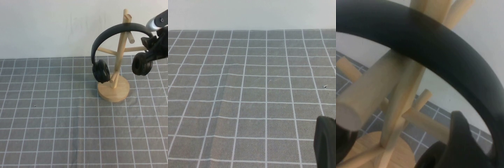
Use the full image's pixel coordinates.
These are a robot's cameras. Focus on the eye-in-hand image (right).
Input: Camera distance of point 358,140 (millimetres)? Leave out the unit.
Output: 366
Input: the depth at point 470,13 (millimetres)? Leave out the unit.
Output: 318
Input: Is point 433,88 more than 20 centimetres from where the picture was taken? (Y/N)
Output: Y
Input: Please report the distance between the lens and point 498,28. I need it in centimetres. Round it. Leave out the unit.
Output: 31
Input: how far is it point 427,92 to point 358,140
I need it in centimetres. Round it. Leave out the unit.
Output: 16
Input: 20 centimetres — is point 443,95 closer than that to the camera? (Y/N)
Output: N
